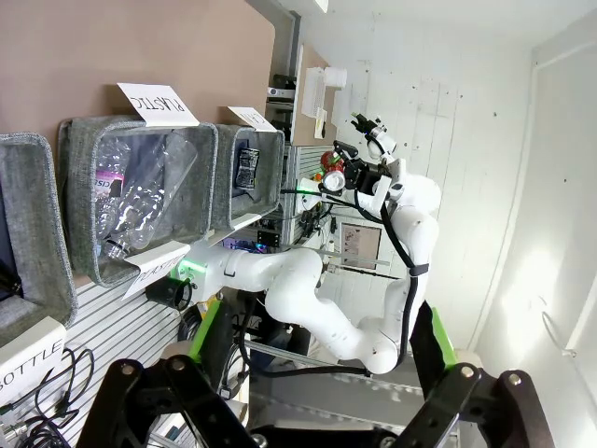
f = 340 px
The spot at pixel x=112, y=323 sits 70.7 centimeters from the camera.
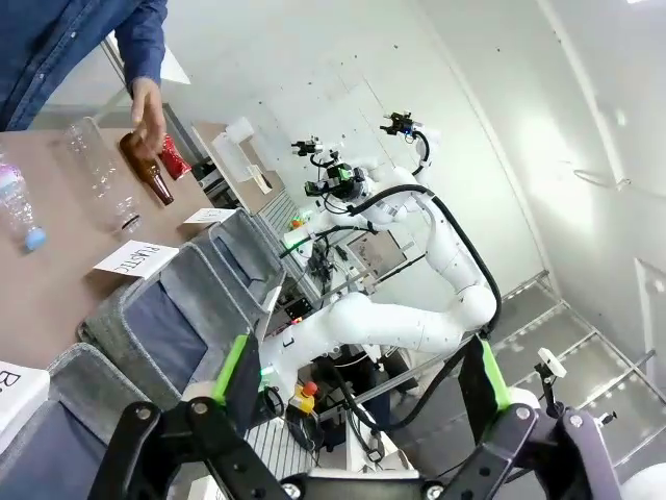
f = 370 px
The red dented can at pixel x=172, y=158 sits 92.3 centimeters from the camera.
